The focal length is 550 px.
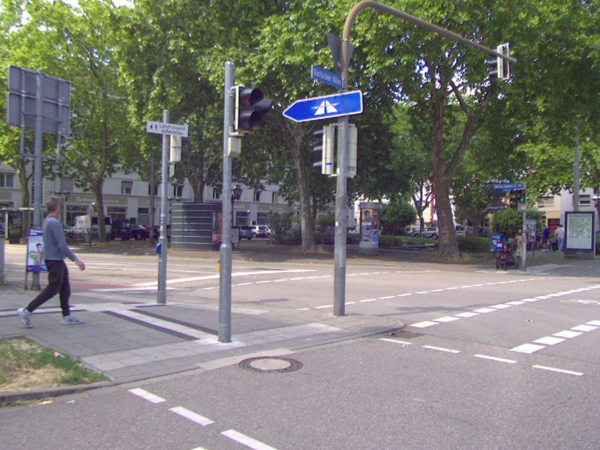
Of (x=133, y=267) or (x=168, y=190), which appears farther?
(x=168, y=190)

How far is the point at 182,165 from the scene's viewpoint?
54.6 metres

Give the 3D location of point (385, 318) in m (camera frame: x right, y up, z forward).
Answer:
(1.38, -1.46, 9.06)

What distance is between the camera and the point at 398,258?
27.2m

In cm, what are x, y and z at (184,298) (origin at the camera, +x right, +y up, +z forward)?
(-237, -144, 1113)

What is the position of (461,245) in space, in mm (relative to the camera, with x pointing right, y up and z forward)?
(9230, -1120, 32467)

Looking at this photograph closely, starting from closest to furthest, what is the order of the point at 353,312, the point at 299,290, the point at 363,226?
the point at 353,312 < the point at 299,290 < the point at 363,226

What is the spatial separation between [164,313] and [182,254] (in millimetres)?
21747

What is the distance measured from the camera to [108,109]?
38.6 meters

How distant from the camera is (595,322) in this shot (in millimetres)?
9117

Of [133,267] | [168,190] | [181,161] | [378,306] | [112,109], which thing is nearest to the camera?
[378,306]

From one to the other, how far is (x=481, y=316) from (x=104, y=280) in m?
10.2

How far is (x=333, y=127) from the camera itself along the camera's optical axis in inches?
1162

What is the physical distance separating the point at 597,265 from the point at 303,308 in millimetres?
18845

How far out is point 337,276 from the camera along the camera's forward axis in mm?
16467

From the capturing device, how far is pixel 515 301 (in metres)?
11.4

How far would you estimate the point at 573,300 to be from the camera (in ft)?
38.0

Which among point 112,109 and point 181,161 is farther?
point 181,161

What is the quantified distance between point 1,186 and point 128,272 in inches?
2077

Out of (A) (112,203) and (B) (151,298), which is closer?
(B) (151,298)

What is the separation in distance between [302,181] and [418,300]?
795 inches

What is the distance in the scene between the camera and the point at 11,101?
1077 cm

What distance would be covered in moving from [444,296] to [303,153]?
20.3 metres
